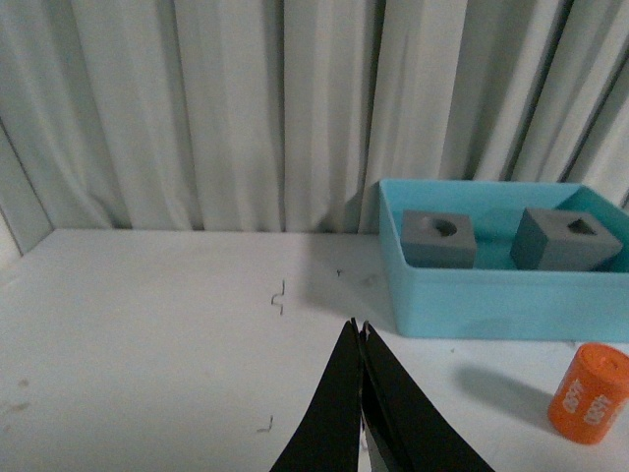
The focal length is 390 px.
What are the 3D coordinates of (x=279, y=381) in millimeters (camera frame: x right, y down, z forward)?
(-36, 145, 409)

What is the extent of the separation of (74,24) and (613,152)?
0.76 meters

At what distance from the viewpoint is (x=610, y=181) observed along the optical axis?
602 mm

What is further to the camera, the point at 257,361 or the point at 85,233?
the point at 85,233

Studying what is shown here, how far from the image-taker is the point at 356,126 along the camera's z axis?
0.55m

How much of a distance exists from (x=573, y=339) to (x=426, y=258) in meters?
0.19

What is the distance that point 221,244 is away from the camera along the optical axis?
24.35 inches

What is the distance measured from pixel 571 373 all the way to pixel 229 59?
50.3 centimetres

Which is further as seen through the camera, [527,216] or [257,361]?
[527,216]

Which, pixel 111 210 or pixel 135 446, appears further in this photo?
pixel 111 210

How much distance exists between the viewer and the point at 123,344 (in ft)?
1.47

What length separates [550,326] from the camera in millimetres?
442

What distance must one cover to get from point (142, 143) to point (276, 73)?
212 millimetres

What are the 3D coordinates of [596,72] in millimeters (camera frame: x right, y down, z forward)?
(365, -220, 504)

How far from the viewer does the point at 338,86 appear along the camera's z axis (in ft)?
1.70

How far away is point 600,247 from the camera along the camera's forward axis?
1.572 ft

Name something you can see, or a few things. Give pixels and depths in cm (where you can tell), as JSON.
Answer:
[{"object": "box", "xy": [491, 295]}, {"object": "cylinder", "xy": [589, 393], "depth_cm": 32.4}]

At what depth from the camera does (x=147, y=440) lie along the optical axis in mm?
352
